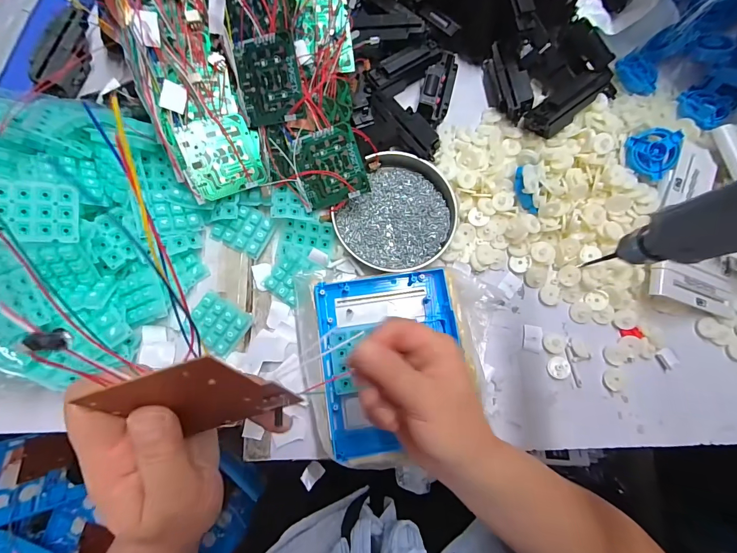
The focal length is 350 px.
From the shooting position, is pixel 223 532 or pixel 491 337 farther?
pixel 223 532

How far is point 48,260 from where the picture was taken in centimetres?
30.4

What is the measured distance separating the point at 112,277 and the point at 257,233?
0.478 ft

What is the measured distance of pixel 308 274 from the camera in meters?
0.367

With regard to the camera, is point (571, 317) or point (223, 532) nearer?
point (571, 317)

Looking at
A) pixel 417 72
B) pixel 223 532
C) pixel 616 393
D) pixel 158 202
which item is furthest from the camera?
pixel 223 532

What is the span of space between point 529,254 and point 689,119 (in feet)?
0.822

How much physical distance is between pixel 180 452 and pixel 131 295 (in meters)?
0.228

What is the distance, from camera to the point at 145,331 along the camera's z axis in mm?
346

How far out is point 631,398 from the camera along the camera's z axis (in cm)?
38.6

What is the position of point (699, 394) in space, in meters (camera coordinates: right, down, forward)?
(0.366, 0.130, 0.390)

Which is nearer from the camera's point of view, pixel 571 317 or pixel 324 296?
pixel 324 296

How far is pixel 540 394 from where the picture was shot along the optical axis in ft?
1.254

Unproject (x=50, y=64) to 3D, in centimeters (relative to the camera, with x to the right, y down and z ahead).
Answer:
(-34.0, -22.7, 37.7)

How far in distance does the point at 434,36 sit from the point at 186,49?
286 millimetres

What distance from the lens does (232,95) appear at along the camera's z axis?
13.92 inches

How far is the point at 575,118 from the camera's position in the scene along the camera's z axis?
411 mm

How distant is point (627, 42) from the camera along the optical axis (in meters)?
0.467

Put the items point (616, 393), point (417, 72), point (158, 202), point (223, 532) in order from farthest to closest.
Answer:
point (223, 532) → point (417, 72) → point (616, 393) → point (158, 202)

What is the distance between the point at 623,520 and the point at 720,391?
231 millimetres

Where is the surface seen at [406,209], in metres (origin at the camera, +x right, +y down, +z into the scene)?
(0.044, -0.077, 0.405)

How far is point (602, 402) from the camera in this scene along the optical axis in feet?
1.263

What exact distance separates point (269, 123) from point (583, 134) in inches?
13.68
